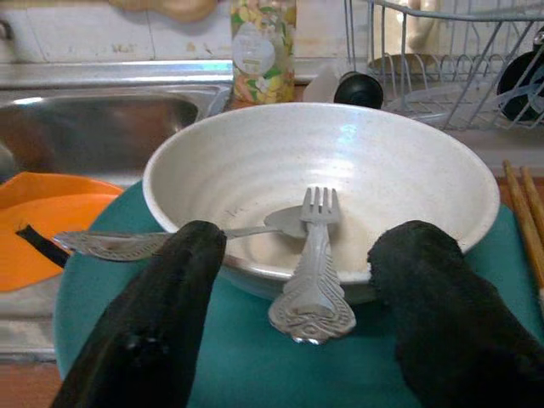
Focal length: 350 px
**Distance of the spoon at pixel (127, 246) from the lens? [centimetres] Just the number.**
11.5

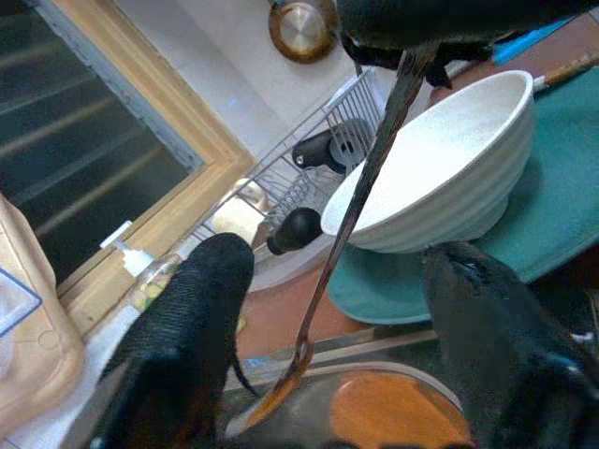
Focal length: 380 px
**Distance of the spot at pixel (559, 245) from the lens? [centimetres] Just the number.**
18.7

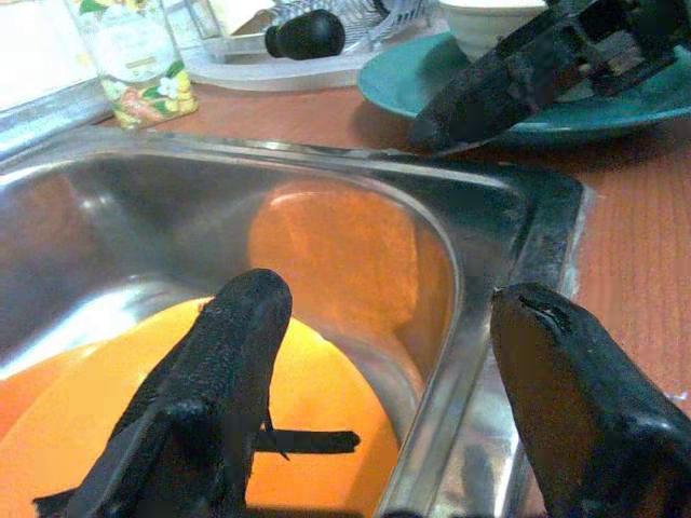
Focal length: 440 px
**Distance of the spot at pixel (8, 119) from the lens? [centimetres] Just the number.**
40.1

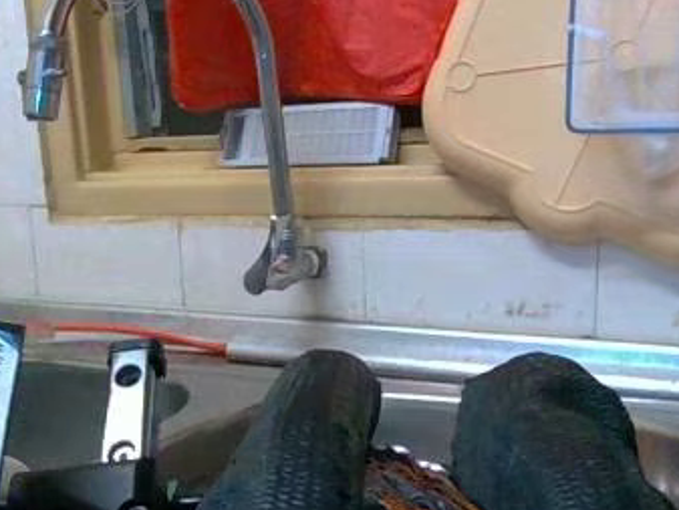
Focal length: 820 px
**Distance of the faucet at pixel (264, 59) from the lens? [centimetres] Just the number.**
61.8

